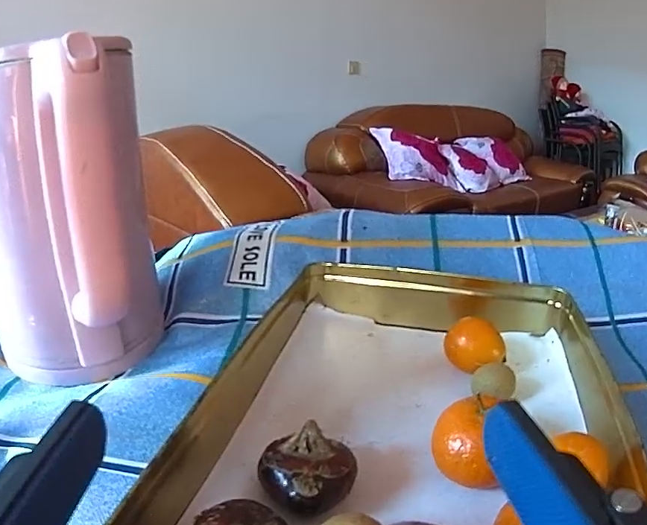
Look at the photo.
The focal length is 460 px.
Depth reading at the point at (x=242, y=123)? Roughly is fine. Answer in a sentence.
I'd estimate 248 centimetres.

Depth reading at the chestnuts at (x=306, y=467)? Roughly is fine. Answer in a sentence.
I'd estimate 18 centimetres.

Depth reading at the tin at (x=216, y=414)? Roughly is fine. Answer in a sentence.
I'd estimate 21 centimetres.

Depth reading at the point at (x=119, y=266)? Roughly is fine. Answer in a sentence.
I'd estimate 22 centimetres.

